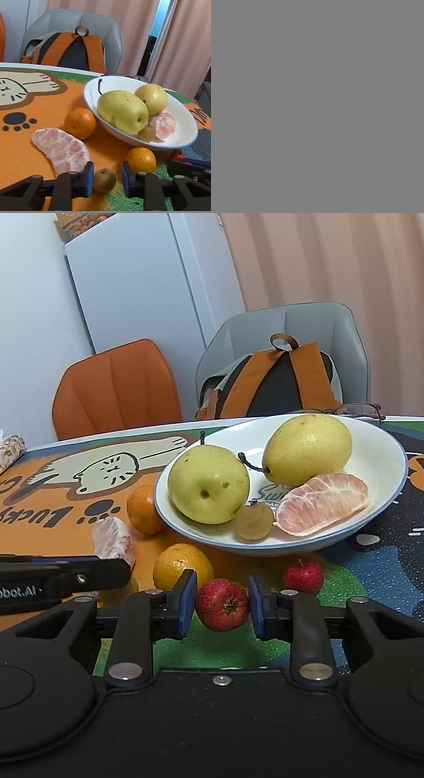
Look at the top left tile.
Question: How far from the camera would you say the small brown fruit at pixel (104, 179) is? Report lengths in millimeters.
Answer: 155 millimeters

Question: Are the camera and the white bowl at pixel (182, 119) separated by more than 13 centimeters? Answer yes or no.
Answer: yes

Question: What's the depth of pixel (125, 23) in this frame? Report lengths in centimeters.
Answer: 135.7 centimeters

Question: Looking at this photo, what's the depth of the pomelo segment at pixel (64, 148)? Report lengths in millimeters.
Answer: 184 millimeters

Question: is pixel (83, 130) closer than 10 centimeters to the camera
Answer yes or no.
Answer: no

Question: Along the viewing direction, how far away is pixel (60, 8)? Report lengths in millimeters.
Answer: 1213 millimeters

